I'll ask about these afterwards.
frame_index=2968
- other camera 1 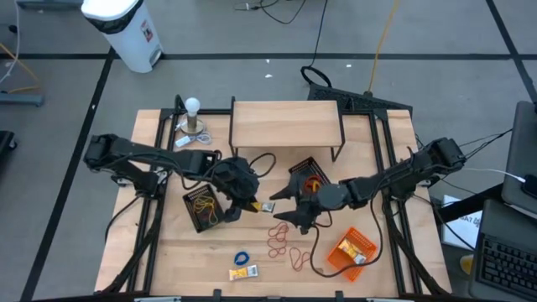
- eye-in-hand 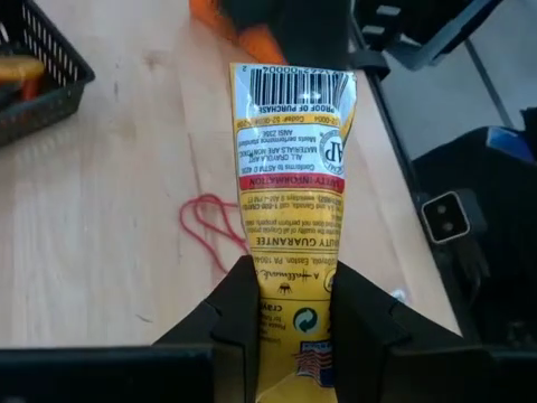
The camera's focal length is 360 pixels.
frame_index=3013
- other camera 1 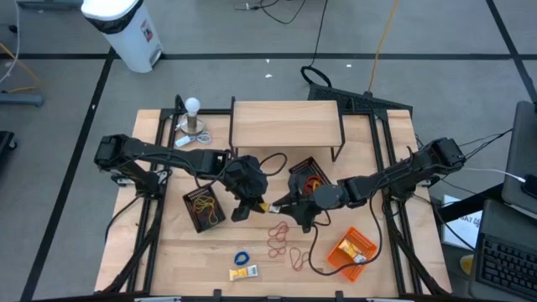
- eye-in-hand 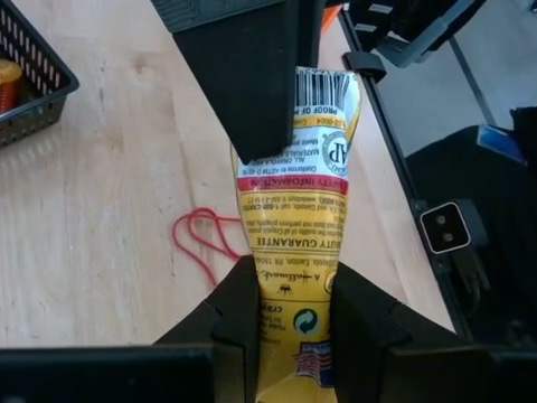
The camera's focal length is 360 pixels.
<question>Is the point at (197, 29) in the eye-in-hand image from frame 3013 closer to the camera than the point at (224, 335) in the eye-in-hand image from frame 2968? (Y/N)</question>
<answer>N.</answer>
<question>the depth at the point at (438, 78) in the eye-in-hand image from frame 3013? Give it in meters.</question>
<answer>1.972 meters.</answer>
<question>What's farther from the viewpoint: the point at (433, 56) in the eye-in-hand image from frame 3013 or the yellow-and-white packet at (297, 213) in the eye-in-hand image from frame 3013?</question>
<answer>The point at (433, 56) in the eye-in-hand image from frame 3013.</answer>
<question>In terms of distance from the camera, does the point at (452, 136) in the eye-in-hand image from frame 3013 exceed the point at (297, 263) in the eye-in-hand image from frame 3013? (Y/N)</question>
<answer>Y.</answer>
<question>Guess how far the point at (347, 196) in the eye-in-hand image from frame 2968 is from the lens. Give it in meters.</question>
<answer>0.372 meters.</answer>
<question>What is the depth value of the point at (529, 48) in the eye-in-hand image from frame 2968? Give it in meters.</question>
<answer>2.402 meters.</answer>
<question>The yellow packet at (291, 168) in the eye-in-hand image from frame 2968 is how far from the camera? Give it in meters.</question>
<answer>0.091 meters.</answer>
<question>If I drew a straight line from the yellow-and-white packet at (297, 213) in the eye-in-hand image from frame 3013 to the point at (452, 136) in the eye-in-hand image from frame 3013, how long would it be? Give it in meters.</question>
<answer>0.825 meters.</answer>
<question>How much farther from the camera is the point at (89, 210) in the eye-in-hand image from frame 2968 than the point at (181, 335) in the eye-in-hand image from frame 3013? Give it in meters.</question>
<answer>0.216 meters.</answer>
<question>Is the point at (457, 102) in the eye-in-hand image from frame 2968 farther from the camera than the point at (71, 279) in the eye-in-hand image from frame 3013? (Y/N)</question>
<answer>Y.</answer>
